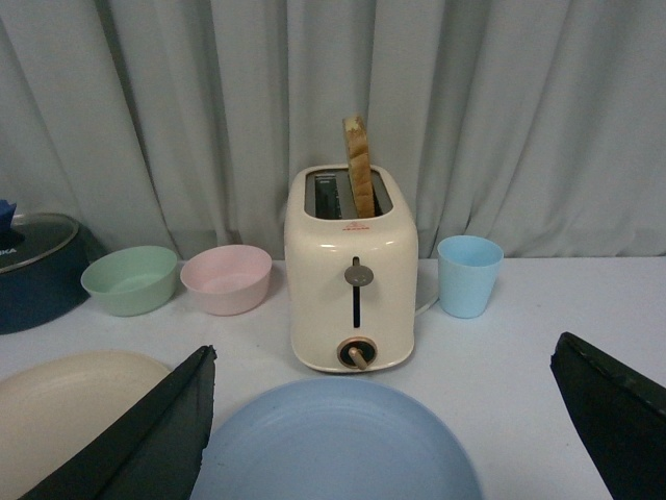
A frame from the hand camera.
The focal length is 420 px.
which farther the spot at (511,401) vs the spot at (188,153): spot at (188,153)
camera-to-spot at (625,300) distance (centimeters): 53
the spot at (278,243) vs the spot at (590,34) closest: spot at (590,34)
camera-to-spot at (611,151) distance (centimeters): 51
the spot at (65,66) depth (from camera) (centimeters): 46
range the spot at (511,401) to the spot at (611,151) (centimeters): 34
measured distance the spot at (625,300) to the spot at (65,66) (centimeters): 74
